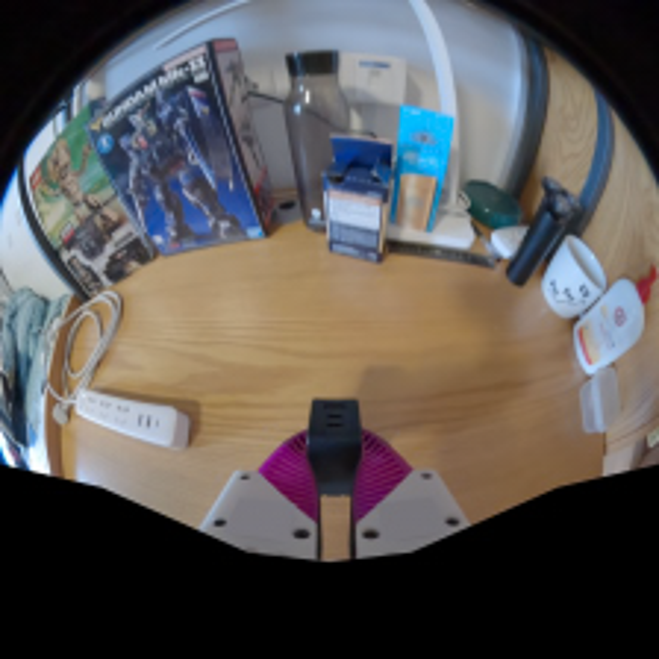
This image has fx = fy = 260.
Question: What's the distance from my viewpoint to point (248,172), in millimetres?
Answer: 248 mm

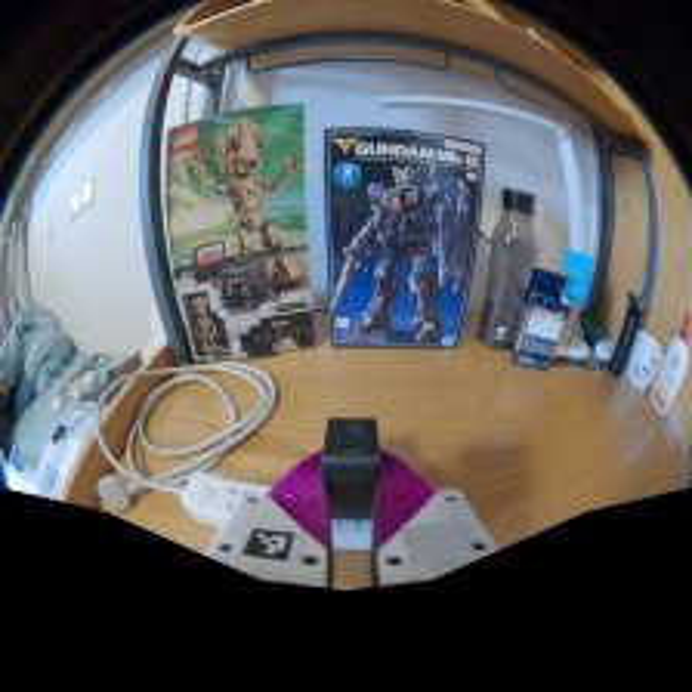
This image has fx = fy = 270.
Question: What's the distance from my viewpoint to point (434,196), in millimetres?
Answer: 302 mm

